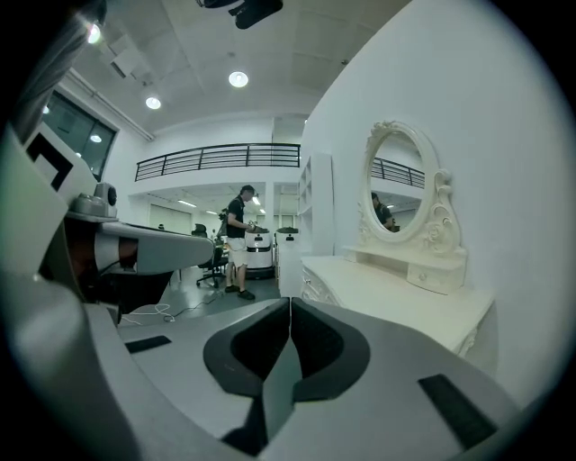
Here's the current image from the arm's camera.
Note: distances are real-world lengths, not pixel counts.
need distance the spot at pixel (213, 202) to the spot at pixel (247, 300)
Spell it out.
fourteen feet
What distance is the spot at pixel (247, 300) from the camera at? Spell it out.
seven feet
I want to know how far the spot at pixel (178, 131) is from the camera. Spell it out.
eleven feet
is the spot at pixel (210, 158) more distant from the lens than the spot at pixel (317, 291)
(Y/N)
Y
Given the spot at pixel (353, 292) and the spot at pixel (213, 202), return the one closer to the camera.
the spot at pixel (353, 292)
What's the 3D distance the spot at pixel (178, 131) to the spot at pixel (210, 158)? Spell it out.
seven feet
